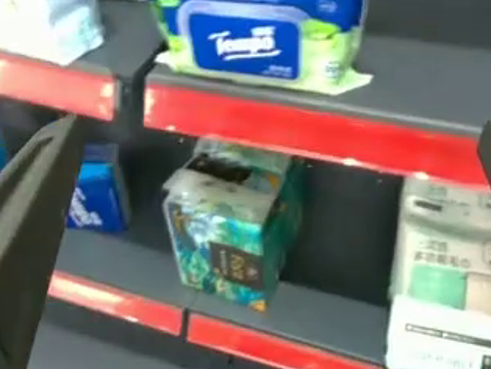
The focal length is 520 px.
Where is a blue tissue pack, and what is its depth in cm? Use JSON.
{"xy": [261, 17], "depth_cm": 40.3}
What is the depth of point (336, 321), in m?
0.701
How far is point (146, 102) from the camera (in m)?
0.470
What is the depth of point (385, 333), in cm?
68.7
